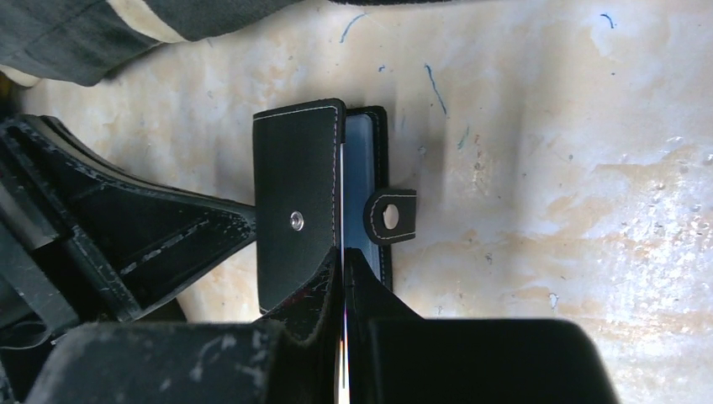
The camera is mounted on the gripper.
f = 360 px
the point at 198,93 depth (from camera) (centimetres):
24.0
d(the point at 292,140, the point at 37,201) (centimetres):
10.3
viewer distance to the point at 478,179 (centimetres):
16.0
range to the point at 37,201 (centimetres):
14.2
